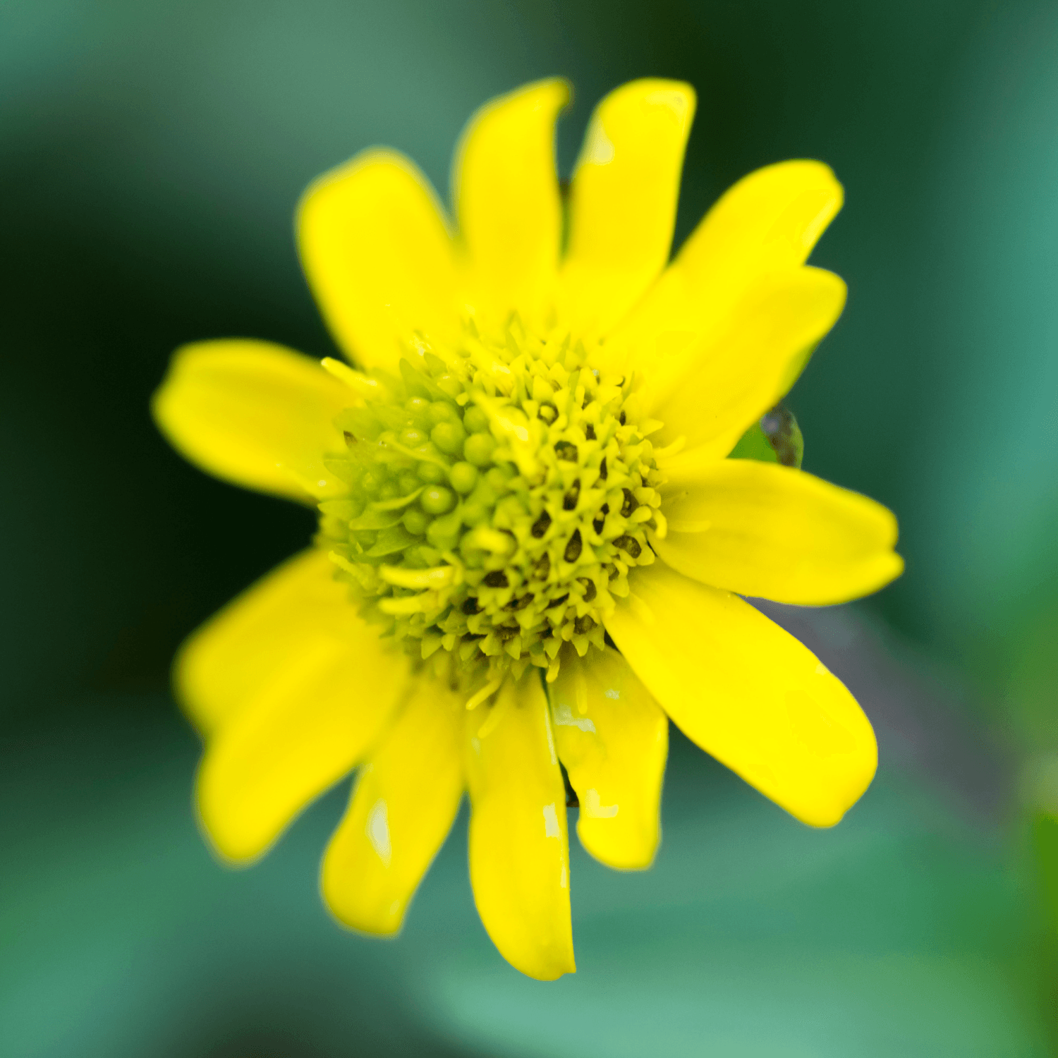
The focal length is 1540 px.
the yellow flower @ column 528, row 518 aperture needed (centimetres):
2
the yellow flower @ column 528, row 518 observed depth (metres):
0.03
